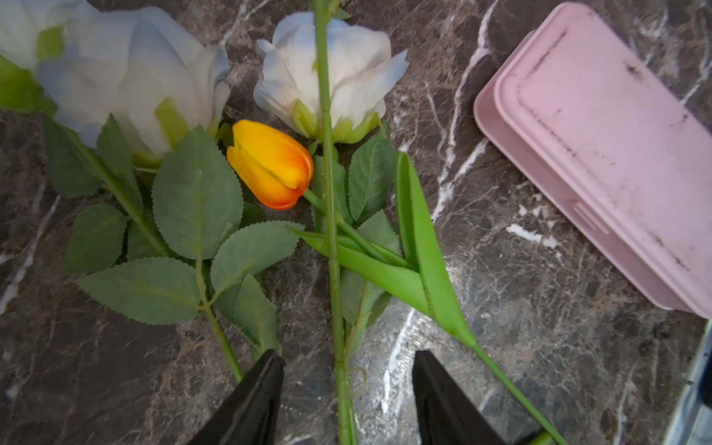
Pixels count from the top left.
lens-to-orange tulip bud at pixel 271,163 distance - 11.6cm.
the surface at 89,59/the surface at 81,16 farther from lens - The surface at 81,16.
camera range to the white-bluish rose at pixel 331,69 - 11.8cm.
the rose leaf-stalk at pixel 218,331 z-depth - 13.3cm.
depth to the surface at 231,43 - 16.4cm.
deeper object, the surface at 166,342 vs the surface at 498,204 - The surface at 498,204.
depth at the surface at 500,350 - 17.1cm.
